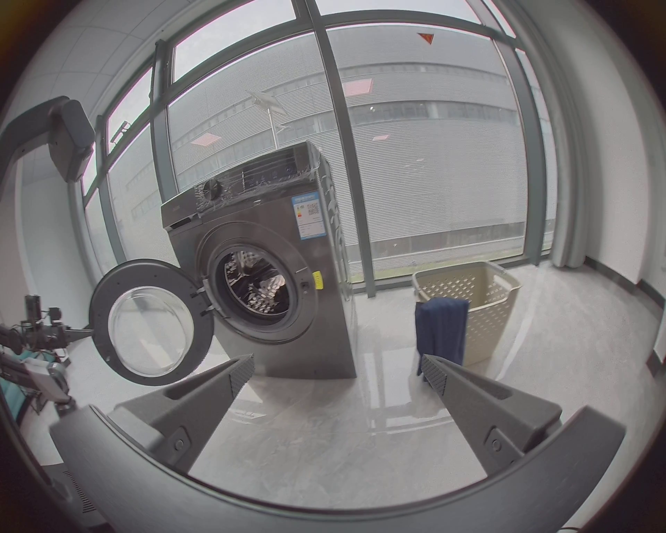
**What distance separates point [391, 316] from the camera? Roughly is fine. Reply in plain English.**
Along the camera's viewing axis, point [391, 316] is 40 inches out.

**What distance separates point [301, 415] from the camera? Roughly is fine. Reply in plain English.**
Along the camera's viewing axis, point [301, 415] is 21 inches out.

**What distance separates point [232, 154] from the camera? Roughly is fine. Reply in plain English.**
Along the camera's viewing axis, point [232, 154] is 43 inches out.

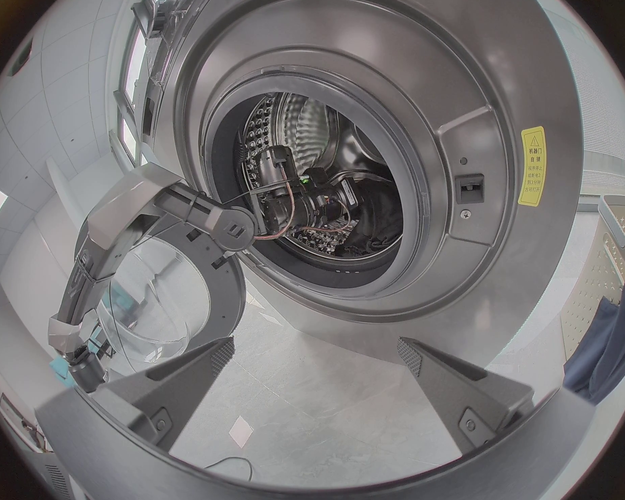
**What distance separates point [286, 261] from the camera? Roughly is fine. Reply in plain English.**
Along the camera's viewing axis, point [286, 261] is 14 inches out.

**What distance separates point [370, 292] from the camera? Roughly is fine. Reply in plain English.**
Along the camera's viewing axis, point [370, 292] is 9 inches out.

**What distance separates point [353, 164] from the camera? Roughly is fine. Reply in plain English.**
Along the camera's viewing axis, point [353, 164] is 16 inches out.

